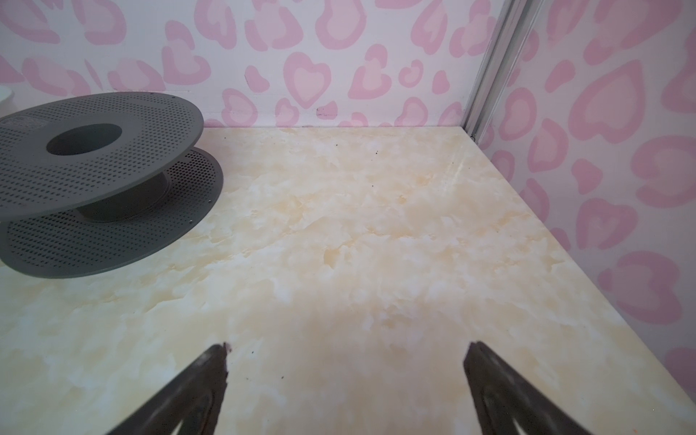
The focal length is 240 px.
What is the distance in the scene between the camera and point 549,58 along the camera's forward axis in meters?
0.320

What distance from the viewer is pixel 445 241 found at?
251mm

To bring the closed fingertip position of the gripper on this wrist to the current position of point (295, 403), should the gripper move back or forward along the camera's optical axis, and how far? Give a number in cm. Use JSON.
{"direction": "forward", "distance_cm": 6.1}

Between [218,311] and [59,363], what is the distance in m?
0.100

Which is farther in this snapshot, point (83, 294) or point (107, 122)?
point (107, 122)

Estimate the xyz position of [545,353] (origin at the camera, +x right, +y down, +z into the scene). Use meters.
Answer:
(0.150, 0.095, 0.183)

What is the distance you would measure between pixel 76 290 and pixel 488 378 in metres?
0.291

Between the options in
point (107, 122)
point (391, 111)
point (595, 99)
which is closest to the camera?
point (107, 122)

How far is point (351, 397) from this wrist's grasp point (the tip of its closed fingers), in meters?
0.087

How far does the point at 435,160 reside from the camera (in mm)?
349

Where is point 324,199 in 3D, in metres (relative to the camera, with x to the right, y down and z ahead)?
(-0.025, -0.021, 0.284)

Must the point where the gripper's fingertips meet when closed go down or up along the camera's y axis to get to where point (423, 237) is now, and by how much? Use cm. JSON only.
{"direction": "up", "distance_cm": 3.3}

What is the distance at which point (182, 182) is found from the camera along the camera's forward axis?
287 millimetres

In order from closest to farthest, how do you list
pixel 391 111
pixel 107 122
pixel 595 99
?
pixel 107 122, pixel 595 99, pixel 391 111

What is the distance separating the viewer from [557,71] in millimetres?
311

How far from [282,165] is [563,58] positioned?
376 mm

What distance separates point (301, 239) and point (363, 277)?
0.072 meters

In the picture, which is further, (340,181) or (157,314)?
(340,181)

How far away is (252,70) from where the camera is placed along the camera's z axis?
0.369 metres

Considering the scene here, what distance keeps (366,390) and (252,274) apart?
0.413 feet

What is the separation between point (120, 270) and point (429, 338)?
0.869ft

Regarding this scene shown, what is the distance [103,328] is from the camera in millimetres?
179

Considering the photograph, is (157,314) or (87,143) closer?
(157,314)

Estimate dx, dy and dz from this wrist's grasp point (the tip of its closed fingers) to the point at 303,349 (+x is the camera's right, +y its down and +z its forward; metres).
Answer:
(-0.030, 0.038, 0.082)

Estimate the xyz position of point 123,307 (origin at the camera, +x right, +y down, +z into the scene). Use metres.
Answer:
(-0.174, 0.065, 0.190)

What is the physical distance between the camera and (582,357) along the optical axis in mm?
182

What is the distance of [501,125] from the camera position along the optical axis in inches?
15.88
